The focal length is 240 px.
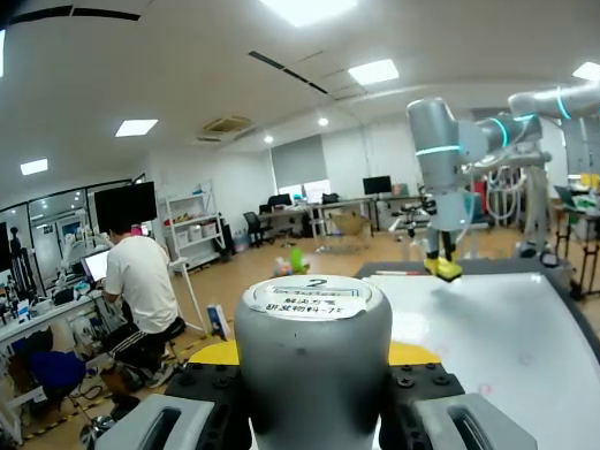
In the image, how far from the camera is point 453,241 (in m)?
0.510

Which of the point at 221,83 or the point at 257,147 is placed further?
the point at 257,147

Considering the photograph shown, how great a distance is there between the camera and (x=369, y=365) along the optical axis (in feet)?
0.202

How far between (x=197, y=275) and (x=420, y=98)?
16.640ft

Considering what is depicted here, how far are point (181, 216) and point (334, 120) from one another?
364.9 cm

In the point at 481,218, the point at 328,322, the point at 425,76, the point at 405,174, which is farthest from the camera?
the point at 405,174

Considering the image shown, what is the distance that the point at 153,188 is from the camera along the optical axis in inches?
76.74

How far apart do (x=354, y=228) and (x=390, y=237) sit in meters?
1.237

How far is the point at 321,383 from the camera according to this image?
5.8cm

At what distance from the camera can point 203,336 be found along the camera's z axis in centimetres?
195.6

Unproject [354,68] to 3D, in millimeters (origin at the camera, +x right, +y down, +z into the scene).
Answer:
(649, -2034, 2621)

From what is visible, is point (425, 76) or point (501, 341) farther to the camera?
point (425, 76)

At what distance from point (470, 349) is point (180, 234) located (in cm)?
473.2

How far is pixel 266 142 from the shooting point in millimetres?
5441

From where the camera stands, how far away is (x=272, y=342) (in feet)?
0.201

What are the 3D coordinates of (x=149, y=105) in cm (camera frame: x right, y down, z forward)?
(-200.8, -158.8, 247.7)

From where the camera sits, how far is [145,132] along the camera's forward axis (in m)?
3.191

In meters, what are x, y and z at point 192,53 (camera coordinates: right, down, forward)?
(-1.080, -1.683, 1.780)

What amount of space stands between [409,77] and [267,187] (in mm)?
4367

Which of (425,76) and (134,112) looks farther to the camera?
(425,76)

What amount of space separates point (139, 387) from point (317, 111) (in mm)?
4562

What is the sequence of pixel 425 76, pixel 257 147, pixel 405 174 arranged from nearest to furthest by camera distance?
1. pixel 425 76
2. pixel 405 174
3. pixel 257 147

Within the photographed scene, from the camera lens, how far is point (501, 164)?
113.4 cm
